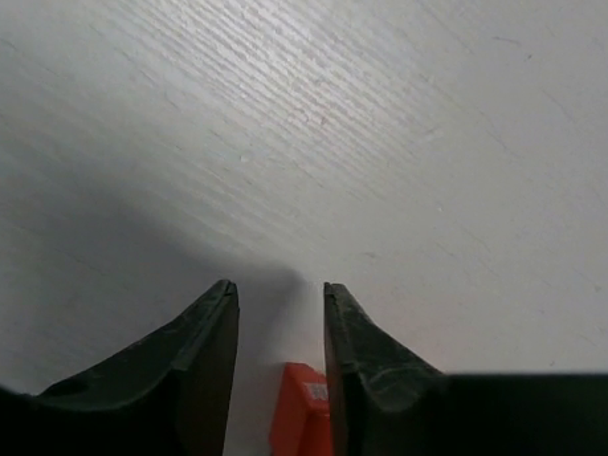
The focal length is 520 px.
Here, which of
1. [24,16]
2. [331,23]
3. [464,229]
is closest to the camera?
[24,16]

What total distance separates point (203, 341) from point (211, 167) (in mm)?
70

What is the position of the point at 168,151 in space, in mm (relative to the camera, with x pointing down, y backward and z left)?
(-22, -150, 39)

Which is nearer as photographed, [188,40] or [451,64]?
[188,40]

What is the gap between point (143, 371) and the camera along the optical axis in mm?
80

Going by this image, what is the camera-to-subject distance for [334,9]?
0.501 ft

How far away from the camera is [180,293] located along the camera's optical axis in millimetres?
160

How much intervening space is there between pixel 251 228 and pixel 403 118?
0.195 feet

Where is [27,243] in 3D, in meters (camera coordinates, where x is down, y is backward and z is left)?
(0.004, -0.145, 0.078)

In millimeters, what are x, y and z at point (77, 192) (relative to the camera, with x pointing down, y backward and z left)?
(-10, -146, 64)

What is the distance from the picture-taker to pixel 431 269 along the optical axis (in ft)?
0.59

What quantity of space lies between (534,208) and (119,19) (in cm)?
14.8

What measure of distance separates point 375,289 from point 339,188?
38 mm

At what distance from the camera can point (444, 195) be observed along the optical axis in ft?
0.58

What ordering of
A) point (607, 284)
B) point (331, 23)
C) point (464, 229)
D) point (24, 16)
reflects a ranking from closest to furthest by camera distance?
point (24, 16) → point (331, 23) → point (464, 229) → point (607, 284)

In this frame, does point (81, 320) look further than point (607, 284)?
No

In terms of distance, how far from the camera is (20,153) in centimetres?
14.0

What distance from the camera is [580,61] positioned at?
177mm

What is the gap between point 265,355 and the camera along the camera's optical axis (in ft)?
0.56

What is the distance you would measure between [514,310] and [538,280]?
14 millimetres

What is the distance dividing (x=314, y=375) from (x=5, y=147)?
0.11 metres

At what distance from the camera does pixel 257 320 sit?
169 mm
